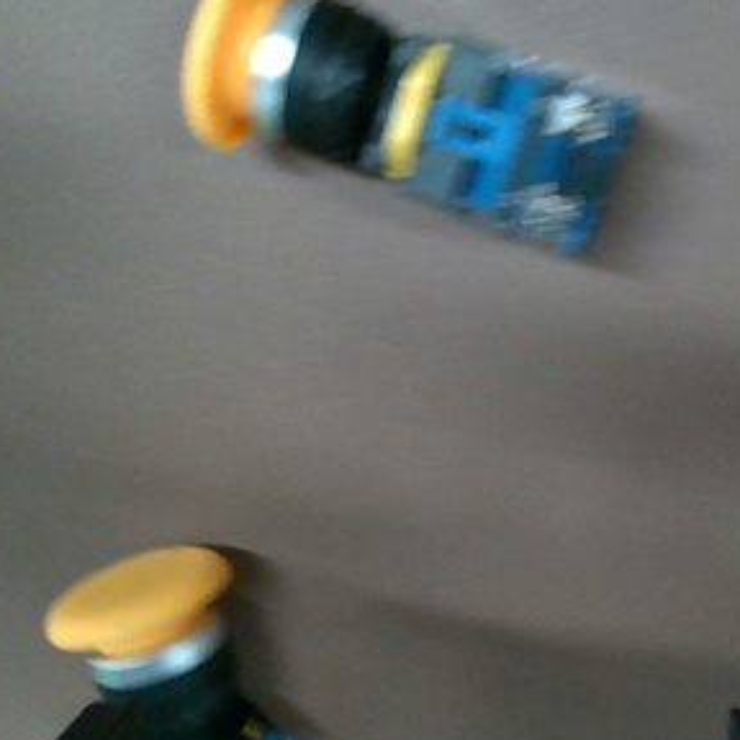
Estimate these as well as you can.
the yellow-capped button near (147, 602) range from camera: 21.2 centimetres.
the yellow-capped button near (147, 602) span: 3.9 centimetres.
